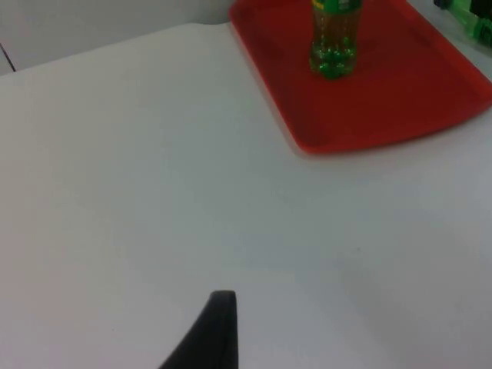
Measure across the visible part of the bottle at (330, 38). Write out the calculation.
Actual span ≈ 5.2 cm
Edges: (312, 38), (355, 39)
Apparent span = √((355 - 312)² + (39 - 38)²) = 43 px
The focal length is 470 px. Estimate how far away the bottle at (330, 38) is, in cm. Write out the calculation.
Distance from the camera = focal length · actual span / apparent span = 470 · 5.2 / 43 = 56.8 cm
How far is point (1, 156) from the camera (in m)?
0.576
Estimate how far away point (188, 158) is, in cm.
55.3
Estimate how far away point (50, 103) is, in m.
0.636
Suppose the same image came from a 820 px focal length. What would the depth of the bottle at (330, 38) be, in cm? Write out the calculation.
Distance from the camera = focal length · actual span / apparent span = 820 · 5.2 / 43 = 99.2 cm
